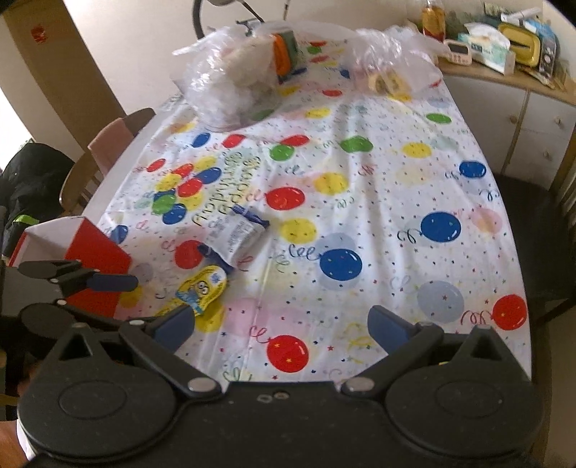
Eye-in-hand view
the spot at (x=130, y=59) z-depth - 77 cm
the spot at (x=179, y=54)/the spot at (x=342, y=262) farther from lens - the spot at (x=179, y=54)
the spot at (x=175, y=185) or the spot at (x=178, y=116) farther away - the spot at (x=178, y=116)
